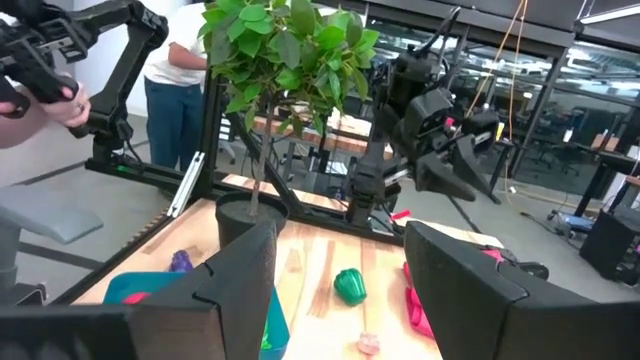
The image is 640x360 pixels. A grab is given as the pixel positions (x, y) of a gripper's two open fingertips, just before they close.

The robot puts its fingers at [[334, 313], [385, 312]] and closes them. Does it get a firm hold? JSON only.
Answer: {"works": false, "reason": "misses"}

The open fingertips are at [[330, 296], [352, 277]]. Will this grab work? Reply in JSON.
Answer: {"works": true}

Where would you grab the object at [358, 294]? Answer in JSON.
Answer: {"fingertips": [[326, 284], [371, 300]]}

